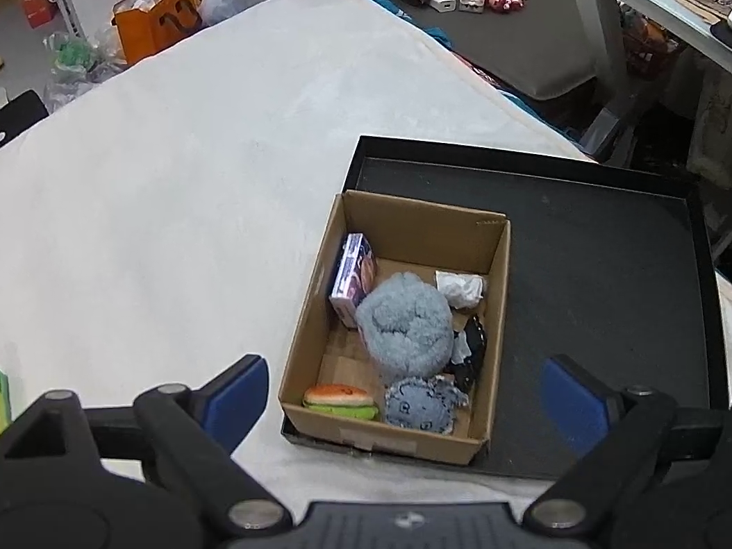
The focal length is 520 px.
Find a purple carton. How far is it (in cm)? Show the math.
Position in the image: (353, 277)
Endpoints: (342, 322), (364, 235)
Span in the image = √((364 - 342)² + (322 - 235)²) = 90 px
True span ≈ 8.0 cm
Distance from the camera = focal length · true span / span in the image = 520 · 8.0 / 90 = 46.2 cm
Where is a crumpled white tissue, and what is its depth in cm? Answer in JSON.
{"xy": [461, 287], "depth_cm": 44.8}
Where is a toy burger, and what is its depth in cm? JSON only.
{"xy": [342, 400], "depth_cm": 38.2}
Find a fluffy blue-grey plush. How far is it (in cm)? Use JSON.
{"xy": [408, 329], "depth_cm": 41.0}
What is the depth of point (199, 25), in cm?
138.6
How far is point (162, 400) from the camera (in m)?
0.088
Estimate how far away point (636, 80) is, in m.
0.790
